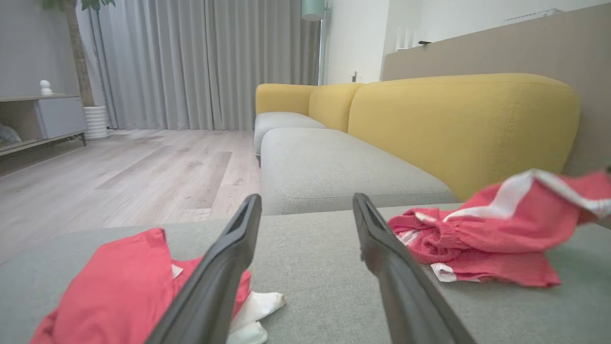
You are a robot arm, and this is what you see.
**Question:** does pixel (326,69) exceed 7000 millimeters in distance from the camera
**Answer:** No

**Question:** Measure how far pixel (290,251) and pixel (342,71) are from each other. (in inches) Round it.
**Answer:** 102 inches

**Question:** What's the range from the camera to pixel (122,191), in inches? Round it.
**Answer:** 52 inches

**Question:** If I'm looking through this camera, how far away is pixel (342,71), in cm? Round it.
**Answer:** 251 centimeters

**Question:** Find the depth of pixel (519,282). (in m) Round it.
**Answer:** 0.26 meters

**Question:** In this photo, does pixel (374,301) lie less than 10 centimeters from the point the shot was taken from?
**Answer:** No

